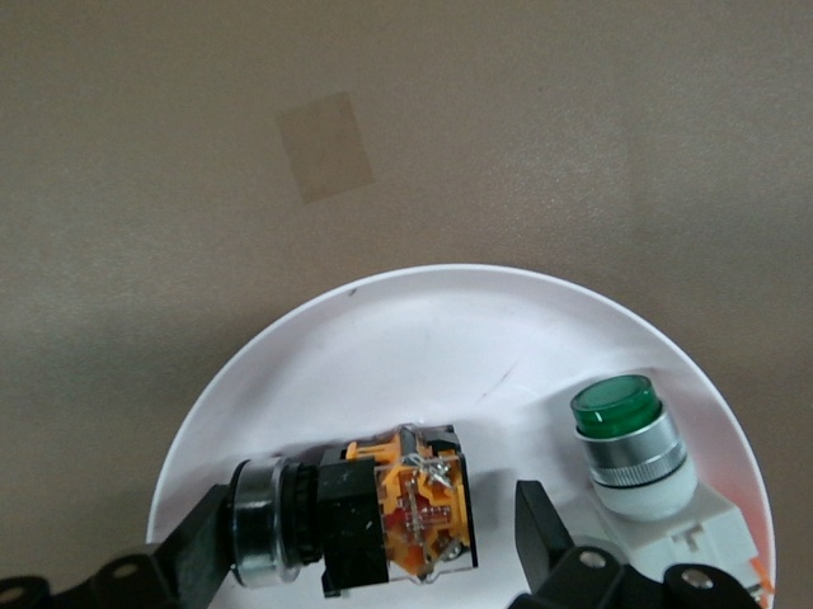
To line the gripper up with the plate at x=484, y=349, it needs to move 3.3cm to the right.
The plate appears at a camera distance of 15.2cm.
